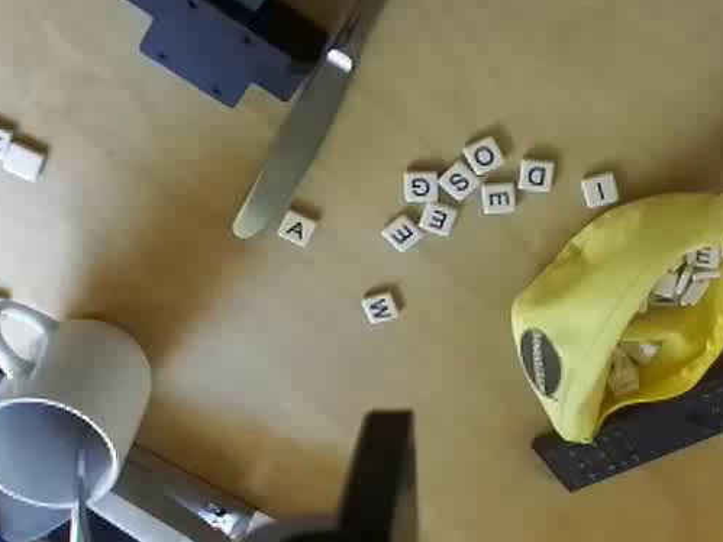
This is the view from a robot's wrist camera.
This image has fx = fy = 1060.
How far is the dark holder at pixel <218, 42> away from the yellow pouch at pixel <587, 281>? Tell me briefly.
My estimate is 9.3 inches.
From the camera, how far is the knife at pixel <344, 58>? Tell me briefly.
Somewhere near 23.2 inches.
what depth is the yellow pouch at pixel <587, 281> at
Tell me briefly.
Close to 23.5 inches.
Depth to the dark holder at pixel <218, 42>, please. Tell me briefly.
21.5 inches, roughly.
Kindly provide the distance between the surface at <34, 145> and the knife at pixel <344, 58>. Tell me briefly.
I get 7.4 inches.
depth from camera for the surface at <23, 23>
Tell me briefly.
23.8 inches, roughly.
